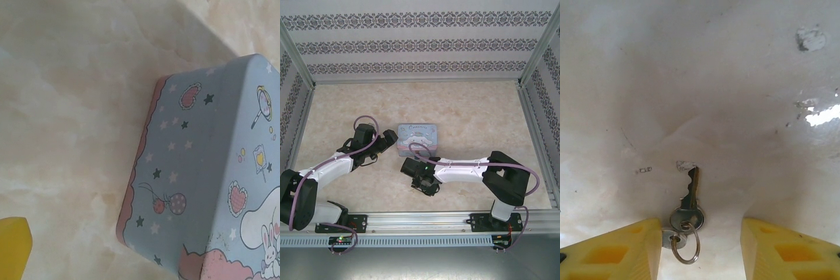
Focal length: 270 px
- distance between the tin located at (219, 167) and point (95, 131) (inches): 3.1
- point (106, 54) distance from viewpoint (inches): 6.6
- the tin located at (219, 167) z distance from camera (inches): 5.0
